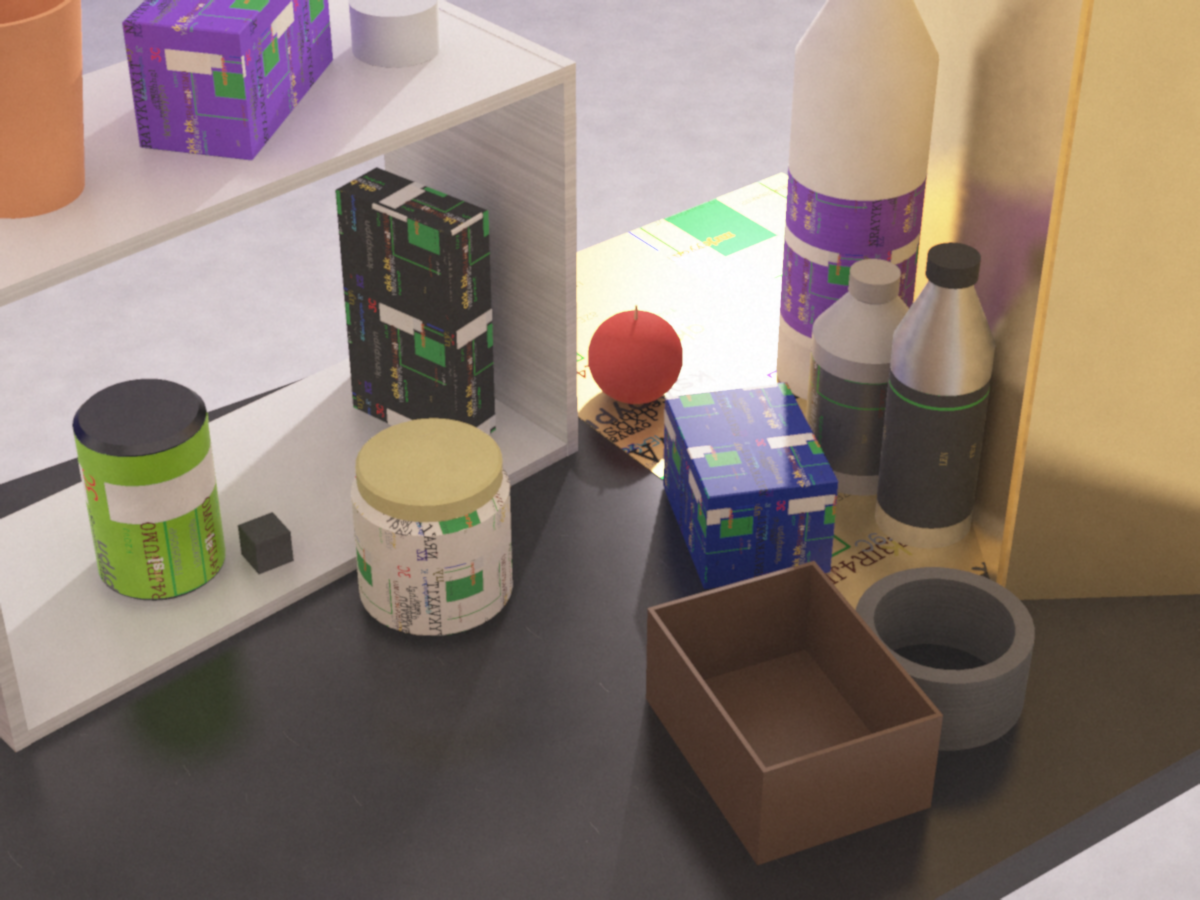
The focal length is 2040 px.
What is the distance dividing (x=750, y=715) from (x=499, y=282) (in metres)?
0.339

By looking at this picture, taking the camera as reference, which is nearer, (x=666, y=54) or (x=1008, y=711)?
(x=1008, y=711)

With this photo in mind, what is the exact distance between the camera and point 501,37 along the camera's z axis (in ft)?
3.885

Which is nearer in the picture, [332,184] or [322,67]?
[322,67]

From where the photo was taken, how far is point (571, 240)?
1.221 m

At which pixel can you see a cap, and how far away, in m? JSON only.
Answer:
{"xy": [394, 31], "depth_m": 1.139}

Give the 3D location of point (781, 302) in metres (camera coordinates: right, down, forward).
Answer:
(0.120, -0.097, 1.351)

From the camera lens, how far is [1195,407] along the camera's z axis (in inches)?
44.09

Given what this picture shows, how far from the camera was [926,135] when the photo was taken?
1261 millimetres

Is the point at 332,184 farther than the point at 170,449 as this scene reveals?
Yes

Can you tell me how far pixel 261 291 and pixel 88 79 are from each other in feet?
5.249

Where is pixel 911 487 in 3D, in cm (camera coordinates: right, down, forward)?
(18.4, 2.2, 121.0)

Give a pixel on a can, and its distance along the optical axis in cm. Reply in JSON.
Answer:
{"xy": [150, 488], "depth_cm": 112.7}

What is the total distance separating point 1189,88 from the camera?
1.007 meters

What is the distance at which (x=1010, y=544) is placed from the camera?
1.172 meters

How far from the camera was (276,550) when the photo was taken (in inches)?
47.04

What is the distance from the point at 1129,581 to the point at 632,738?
31.5 cm

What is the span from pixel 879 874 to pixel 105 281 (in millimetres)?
1958

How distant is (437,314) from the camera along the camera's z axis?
1238 mm
